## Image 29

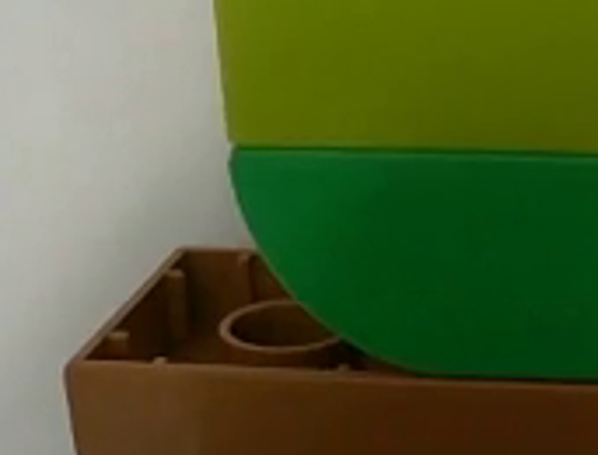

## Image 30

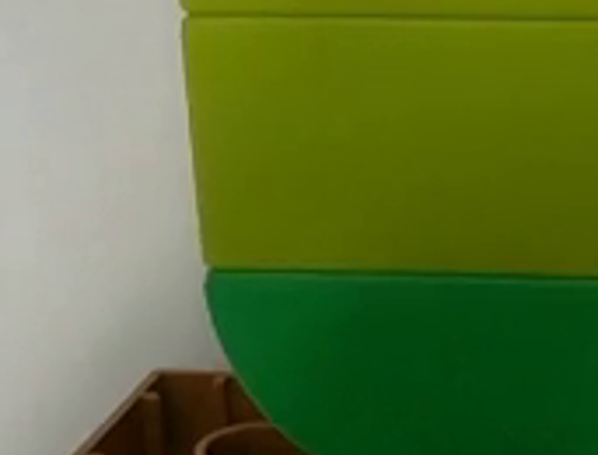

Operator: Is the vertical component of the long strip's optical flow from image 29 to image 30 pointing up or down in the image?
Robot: down
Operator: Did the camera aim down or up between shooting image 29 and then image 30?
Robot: up
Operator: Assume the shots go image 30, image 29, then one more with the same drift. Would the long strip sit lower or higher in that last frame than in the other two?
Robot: higher
